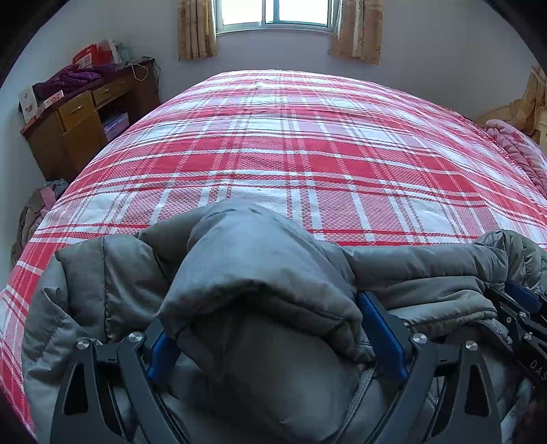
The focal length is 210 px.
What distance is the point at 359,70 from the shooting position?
120.7 centimetres

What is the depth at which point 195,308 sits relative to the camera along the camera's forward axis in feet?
0.220

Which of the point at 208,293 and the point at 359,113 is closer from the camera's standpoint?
the point at 208,293

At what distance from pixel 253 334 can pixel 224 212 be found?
0.196 feet

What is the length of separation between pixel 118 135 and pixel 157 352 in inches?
66.80

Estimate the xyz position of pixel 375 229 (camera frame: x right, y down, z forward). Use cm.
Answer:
(7.2, -0.4, 13.9)

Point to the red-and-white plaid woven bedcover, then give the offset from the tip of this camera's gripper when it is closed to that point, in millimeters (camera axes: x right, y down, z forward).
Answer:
(291, 143), offset (18, -135, 87)

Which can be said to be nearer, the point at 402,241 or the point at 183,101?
the point at 402,241

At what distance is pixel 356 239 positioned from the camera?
0.133 metres

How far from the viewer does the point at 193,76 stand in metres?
1.314

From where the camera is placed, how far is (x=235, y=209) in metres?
0.102

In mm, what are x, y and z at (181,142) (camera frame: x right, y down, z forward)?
(-119, -117, 229)

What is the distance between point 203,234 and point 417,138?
369mm

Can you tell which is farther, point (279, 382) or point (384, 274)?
point (384, 274)

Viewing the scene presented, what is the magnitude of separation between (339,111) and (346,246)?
0.310 m

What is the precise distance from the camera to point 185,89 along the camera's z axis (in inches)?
55.07

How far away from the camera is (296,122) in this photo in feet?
0.869

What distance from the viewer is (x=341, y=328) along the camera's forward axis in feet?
0.250
